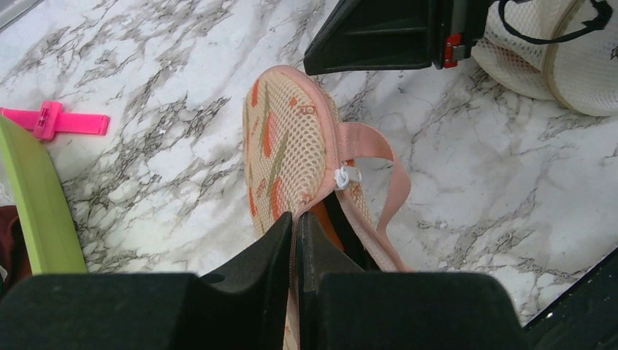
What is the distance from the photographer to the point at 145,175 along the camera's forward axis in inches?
14.69

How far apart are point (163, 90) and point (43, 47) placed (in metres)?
0.209

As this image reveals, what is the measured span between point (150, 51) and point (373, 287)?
0.472m

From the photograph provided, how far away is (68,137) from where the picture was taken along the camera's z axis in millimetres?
403

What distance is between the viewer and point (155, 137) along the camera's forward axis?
38.4cm

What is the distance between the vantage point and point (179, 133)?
1.247 ft

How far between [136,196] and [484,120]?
1.297 feet

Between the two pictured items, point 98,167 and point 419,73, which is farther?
point 98,167

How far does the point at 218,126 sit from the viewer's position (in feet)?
1.229

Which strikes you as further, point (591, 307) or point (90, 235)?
point (90, 235)

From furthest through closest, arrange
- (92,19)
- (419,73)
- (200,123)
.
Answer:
(92,19) → (200,123) → (419,73)

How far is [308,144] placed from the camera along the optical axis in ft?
0.532

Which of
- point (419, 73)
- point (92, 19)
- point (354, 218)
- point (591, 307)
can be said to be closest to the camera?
point (354, 218)

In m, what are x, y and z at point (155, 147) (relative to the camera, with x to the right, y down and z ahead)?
(-0.184, -0.032, 0.380)

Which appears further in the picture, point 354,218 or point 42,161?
point 42,161

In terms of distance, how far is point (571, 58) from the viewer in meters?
0.275

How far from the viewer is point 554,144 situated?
1.027ft

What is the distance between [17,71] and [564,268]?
0.699 m

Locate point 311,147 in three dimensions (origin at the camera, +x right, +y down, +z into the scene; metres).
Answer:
(0.001, -0.014, 0.161)

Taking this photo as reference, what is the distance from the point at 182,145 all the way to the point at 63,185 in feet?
0.522

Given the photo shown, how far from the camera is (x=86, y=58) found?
0.430 metres

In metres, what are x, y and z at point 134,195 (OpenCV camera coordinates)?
(-0.203, 0.024, 0.369)

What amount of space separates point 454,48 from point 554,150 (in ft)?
0.722
